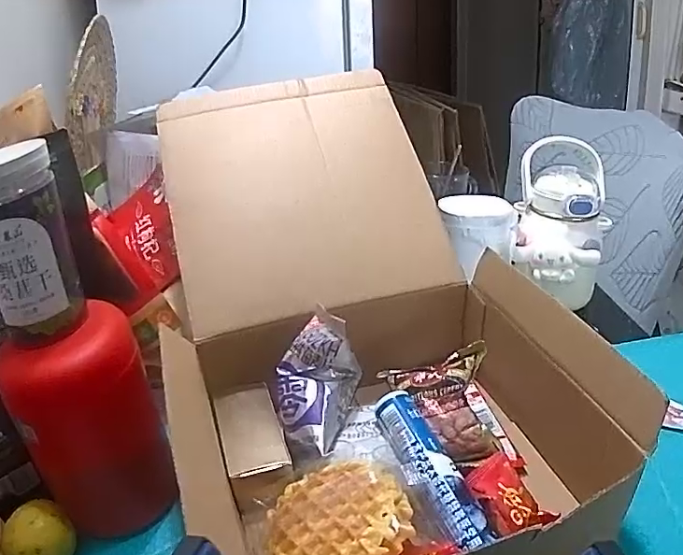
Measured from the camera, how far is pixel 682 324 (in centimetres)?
150.9

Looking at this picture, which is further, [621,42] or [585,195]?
[621,42]

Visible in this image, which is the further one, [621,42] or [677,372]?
[621,42]

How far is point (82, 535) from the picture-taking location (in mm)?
366

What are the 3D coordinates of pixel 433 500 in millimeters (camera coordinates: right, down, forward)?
(56, 135, 328)

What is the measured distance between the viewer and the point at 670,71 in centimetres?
173.9

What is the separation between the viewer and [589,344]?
13.66 inches

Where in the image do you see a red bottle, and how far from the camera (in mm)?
[82, 413], 318 mm

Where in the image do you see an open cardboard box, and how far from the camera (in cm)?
(593,506), 27.1 cm

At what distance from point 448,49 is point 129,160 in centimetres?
363.5

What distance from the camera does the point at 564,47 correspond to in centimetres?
201.2

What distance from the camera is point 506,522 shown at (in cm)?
32.4

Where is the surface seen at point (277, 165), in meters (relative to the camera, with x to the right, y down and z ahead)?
(-0.058, -0.100, 0.503)

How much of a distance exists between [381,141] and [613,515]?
37.9 centimetres

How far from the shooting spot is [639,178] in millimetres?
712

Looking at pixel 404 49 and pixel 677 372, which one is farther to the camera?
pixel 404 49

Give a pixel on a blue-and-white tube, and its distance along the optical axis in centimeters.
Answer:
[429,468], 34.1 centimeters

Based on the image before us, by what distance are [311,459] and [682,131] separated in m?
2.059

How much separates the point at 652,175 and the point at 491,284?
411 millimetres

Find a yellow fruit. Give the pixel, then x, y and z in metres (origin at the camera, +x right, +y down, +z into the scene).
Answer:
(36, 539), at (-0.212, 0.164, 0.319)

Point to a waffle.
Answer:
(340,534)

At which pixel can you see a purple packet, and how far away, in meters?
(307, 379), 0.392 meters

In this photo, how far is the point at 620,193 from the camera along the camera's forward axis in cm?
74.4
